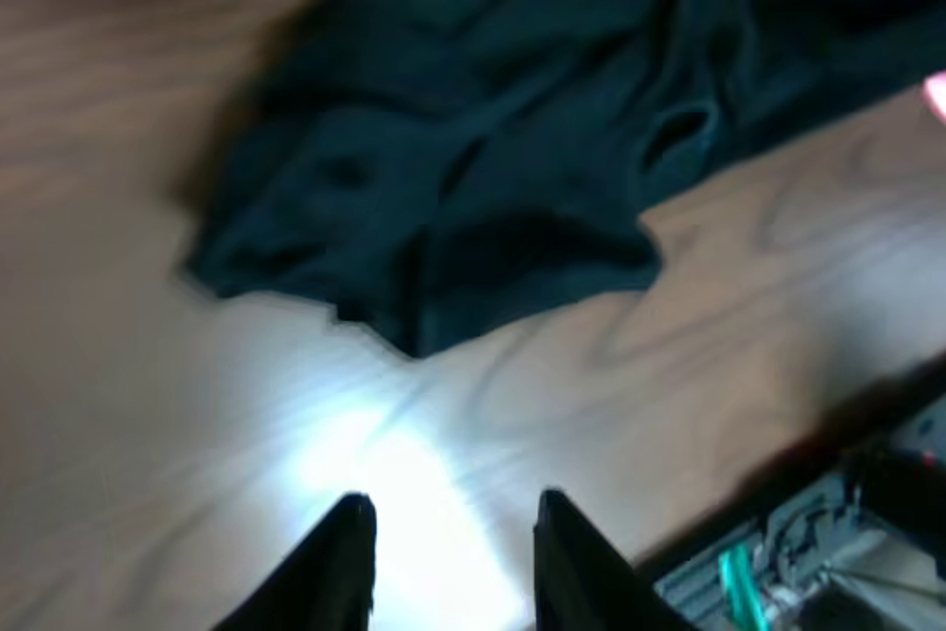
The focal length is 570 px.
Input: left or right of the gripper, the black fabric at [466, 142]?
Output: right
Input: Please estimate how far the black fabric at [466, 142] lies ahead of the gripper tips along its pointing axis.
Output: 0.248 meters
